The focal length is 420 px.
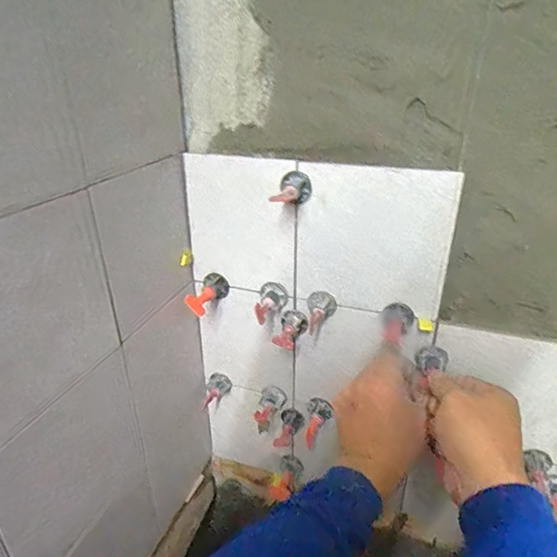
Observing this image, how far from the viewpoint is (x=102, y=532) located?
0.411 meters

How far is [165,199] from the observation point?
43.2 centimetres

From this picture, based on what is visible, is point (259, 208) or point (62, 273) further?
point (259, 208)

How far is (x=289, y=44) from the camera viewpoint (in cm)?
38.4

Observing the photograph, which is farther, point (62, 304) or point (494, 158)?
point (494, 158)

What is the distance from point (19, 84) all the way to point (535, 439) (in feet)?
1.751

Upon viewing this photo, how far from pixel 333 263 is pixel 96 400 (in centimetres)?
25.9

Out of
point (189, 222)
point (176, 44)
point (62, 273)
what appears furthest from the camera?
point (189, 222)

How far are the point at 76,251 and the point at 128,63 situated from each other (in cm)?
15.4

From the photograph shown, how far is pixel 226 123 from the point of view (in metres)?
0.433

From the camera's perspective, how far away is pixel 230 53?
0.409 meters

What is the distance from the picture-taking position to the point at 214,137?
445 mm

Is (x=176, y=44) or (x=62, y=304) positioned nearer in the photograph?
(x=62, y=304)

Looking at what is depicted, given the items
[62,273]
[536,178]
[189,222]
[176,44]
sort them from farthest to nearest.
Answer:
[189,222], [176,44], [536,178], [62,273]

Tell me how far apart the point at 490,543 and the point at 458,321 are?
0.212 meters

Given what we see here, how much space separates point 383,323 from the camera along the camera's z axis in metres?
0.445

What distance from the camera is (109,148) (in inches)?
14.31

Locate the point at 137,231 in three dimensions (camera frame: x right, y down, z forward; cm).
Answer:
(-13.5, -4.4, 40.2)

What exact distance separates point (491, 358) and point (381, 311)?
0.387ft

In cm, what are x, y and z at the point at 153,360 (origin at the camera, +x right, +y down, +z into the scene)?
(-13.4, 8.8, 45.6)

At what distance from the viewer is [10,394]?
296mm

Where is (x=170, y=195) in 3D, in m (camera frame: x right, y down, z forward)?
(-0.112, -0.087, 0.438)
